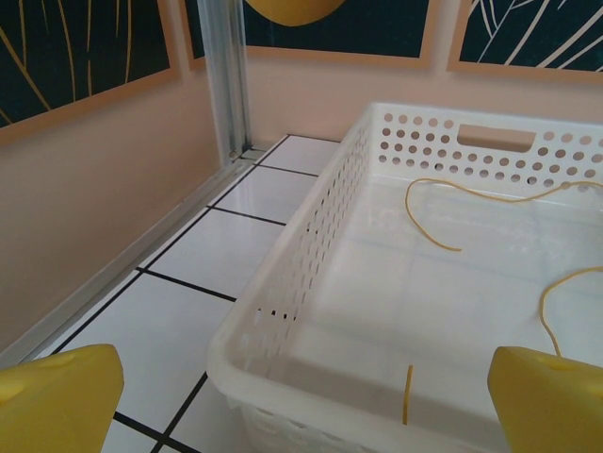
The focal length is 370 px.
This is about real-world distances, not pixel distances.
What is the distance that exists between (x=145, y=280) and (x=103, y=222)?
10.6 cm

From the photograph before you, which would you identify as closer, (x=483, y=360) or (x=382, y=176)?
(x=483, y=360)

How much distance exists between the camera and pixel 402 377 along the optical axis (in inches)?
8.61

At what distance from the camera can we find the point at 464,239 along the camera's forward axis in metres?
0.325

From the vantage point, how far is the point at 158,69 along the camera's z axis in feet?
1.290

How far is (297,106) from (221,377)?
425mm

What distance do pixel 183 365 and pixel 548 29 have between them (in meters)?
0.438

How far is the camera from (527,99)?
39.5 centimetres

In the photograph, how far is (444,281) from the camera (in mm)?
284

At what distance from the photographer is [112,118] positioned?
348 millimetres

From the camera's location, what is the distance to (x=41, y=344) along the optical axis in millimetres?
255

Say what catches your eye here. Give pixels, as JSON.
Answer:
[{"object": "pale yellowish cables", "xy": [417, 226]}]

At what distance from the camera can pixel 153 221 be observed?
419 mm

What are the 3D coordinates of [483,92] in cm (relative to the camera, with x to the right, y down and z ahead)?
(20.3, -14.9, 40.8)

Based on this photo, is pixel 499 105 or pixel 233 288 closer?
pixel 233 288

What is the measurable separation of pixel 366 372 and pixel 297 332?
0.049 m

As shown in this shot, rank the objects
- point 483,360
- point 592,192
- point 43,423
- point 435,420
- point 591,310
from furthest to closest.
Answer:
point 592,192
point 591,310
point 483,360
point 435,420
point 43,423

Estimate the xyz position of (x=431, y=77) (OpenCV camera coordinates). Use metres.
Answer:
(0.148, -0.170, 0.419)
